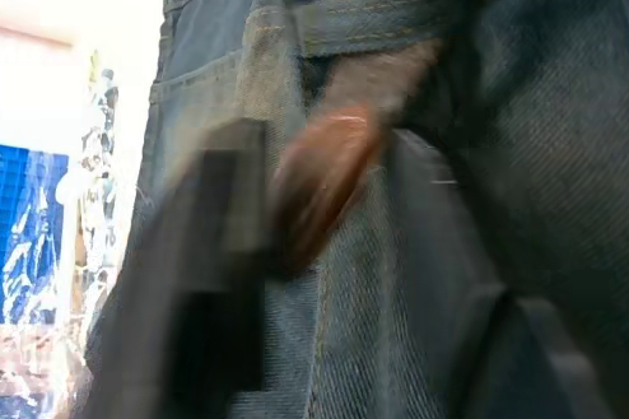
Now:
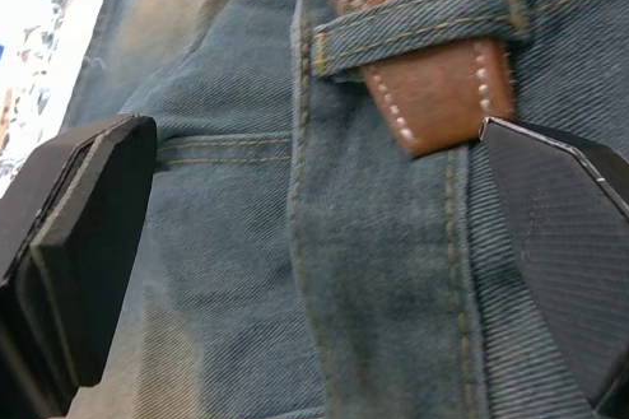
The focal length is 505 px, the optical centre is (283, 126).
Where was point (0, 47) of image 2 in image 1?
[65, 158]
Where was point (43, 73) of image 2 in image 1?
[104, 175]
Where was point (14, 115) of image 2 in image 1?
[86, 224]
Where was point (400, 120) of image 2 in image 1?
moved
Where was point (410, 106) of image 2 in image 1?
moved
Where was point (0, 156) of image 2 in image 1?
[84, 265]
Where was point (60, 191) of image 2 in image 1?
on the gripper
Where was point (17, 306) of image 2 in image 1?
on the gripper
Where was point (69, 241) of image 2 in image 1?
on the gripper
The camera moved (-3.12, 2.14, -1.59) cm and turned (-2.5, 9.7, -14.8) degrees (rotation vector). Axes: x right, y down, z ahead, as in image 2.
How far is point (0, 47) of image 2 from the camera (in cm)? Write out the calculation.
In image 1: (65, 158)
Lens distortion: small
Corrected for the turn = (65, 158) rotated by (2.5, -9.7, 14.8) degrees = (-43, 64)
Parallax in x = -43 − 0 = -43 px
Pixels from centre = -43 − 283 = -326 px
Depth = (focal length × move right − pixels from centre × move ahead) ÷ parallax = (505 × (-3.12) − (-326) × (-1.59)) ÷ (-43) = (-1575.6 − 518.34) ÷ (-43) = -2093.94 ÷ (-43) = 48.7 cm
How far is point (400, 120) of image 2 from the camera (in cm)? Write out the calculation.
In image 1: it moved, so can't triangulate
Depth ≈ 11.7 cm
